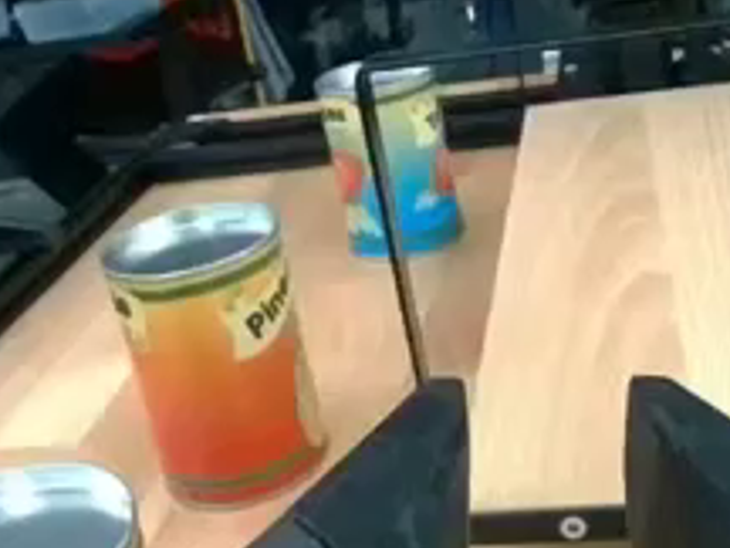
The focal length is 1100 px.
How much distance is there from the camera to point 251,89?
263.5 centimetres

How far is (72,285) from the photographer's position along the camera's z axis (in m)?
0.670

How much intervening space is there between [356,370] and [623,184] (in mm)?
158

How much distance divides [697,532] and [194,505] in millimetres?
365

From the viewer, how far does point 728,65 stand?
0.716 metres

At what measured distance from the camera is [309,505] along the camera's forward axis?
0.078 metres

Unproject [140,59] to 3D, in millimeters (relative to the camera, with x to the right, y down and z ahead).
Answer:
(-527, -510, 2611)

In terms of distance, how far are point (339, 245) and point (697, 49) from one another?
11.12 inches

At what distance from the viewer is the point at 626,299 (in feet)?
1.379

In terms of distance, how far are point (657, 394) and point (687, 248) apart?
0.364m

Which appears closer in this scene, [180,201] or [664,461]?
[664,461]

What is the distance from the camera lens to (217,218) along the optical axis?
43.0 centimetres

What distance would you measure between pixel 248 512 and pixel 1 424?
0.166 m

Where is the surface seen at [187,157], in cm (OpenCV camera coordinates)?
(-12.9, -8.7, 81.6)

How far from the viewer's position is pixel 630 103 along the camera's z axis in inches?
25.06

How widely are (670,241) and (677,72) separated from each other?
295 millimetres

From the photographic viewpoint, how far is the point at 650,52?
711 mm

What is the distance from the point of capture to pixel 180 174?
0.815 m

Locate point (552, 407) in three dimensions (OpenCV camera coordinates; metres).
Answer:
(0.062, 0.044, 0.360)
